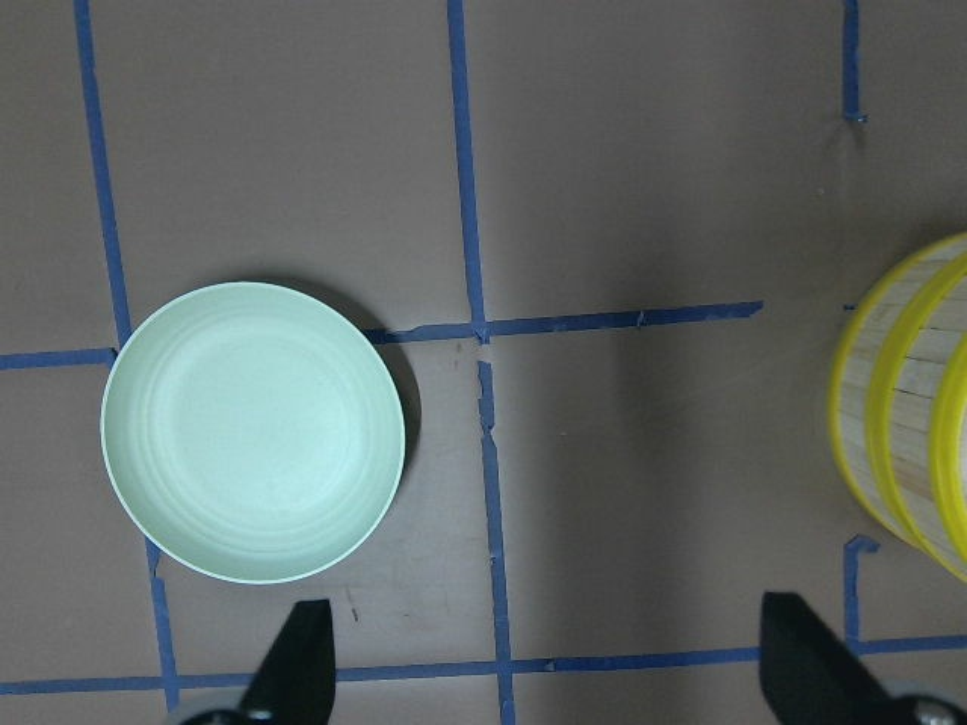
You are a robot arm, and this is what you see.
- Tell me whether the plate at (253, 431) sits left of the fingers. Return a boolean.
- true
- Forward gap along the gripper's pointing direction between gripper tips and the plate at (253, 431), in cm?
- 31.5 cm
